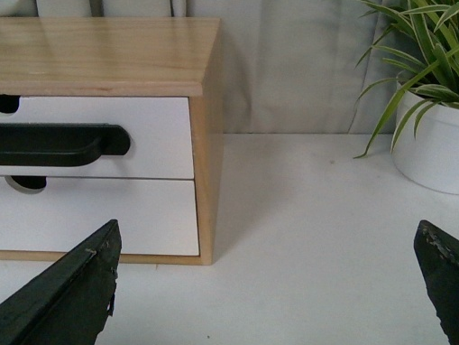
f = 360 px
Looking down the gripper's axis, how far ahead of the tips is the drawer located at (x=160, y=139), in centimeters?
18.9cm.
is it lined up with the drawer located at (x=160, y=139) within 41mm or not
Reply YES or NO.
NO.
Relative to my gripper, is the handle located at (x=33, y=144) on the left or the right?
Left.
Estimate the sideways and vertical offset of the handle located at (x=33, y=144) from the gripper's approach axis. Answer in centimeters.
Left by 16.7cm, then down by 7.1cm.
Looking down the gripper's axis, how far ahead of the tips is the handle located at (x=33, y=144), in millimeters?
172mm.
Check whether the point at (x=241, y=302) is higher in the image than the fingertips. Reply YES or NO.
NO.
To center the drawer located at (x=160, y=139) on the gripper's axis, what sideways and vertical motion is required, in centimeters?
Left by 6.8cm, then down by 7.5cm.
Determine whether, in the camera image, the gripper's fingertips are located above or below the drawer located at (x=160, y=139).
Below.
